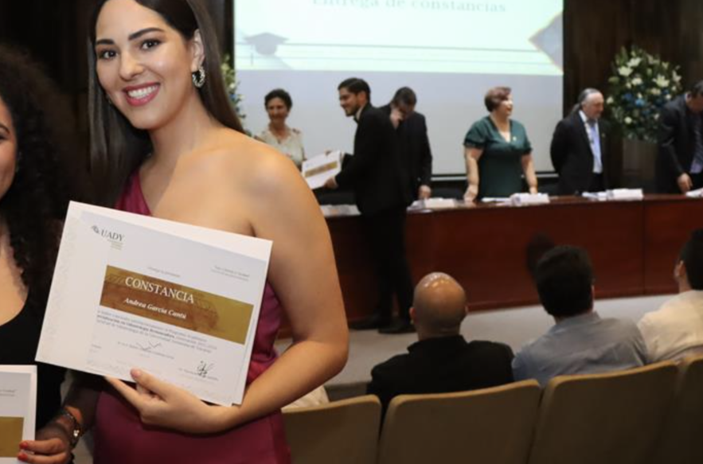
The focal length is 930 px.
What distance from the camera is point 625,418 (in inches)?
108

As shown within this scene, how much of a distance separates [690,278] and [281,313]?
7.17 ft

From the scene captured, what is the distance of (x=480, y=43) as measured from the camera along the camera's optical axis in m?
9.95

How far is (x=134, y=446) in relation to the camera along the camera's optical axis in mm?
1485

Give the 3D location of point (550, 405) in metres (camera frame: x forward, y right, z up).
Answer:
(2.60, 0.54, -0.47)

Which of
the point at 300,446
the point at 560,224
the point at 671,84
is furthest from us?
the point at 671,84

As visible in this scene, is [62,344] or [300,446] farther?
[300,446]

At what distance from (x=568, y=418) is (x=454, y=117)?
7.48 m

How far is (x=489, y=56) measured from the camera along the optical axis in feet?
32.9

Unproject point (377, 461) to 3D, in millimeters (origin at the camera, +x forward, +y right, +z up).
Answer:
(2522, 69, -612)

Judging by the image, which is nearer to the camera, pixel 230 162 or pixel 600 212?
pixel 230 162

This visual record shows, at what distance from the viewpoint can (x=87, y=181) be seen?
1.64 meters

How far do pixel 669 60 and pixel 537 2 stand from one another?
194 centimetres

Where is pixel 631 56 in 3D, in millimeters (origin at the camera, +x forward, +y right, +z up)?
(10831, 3195, 2013)

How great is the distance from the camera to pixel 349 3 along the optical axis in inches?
367

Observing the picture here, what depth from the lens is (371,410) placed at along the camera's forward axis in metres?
2.41

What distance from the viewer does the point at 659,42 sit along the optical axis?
36.6ft

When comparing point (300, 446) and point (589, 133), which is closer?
point (300, 446)

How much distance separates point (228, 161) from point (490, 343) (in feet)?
5.39

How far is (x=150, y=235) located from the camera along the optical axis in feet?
4.42

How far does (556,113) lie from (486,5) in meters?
1.46

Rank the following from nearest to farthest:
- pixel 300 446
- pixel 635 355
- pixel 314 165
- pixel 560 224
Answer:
pixel 300 446, pixel 635 355, pixel 314 165, pixel 560 224

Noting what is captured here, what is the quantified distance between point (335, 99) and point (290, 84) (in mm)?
494
